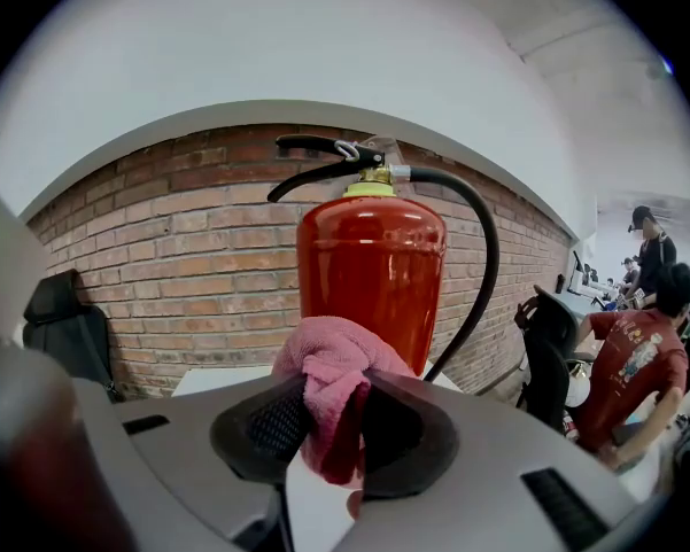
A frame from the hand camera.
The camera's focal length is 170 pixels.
### How far is pixel (395,138) away from the cloth at (328,367)?
57.3 cm

### What's the camera's distance to the extinguisher at (371,274)?
12.6 cm

### From the viewpoint of this shot, is the cloth at (328,367) under 20 cm away? Return a boolean.
True

### Can you tell me whether the brick wall at (179,267) or pixel (371,203) is closer to the camera?
Pixel (371,203)

### please estimate depth for pixel (455,290)
66.4 cm

